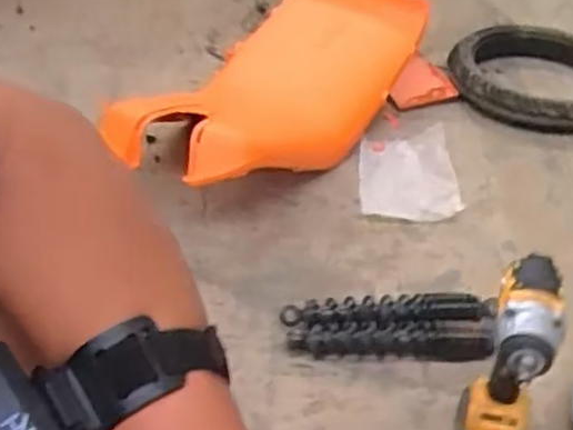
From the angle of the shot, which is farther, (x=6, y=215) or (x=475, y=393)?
(x=475, y=393)

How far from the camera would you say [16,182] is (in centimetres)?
38.3

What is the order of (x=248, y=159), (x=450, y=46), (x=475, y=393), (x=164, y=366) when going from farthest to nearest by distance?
(x=450, y=46) > (x=248, y=159) > (x=475, y=393) > (x=164, y=366)

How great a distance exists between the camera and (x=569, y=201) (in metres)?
1.325

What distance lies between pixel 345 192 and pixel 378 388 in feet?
1.282

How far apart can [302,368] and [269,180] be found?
1.265 feet

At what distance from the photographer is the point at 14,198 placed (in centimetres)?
38.2

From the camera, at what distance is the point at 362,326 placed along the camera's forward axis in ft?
3.363

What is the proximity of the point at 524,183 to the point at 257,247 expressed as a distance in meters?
0.489

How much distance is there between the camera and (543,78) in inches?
66.26

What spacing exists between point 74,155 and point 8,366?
0.328ft

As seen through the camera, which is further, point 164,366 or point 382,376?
point 382,376

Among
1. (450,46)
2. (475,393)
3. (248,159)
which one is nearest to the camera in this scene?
(475,393)

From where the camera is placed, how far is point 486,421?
0.833 meters

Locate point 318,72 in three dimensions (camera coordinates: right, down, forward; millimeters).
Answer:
(59, -255, 1495)

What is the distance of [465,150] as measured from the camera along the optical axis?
1.456 metres

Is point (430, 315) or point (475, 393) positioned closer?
point (475, 393)

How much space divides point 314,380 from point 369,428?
0.093 meters

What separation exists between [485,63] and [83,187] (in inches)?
57.94

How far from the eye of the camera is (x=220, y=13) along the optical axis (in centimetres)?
182.8

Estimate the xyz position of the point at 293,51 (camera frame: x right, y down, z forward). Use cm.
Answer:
(1.6, -30.1, 154.3)

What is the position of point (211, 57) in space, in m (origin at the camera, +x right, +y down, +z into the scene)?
(-0.143, -0.306, 1.641)

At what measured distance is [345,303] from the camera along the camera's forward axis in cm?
105.7
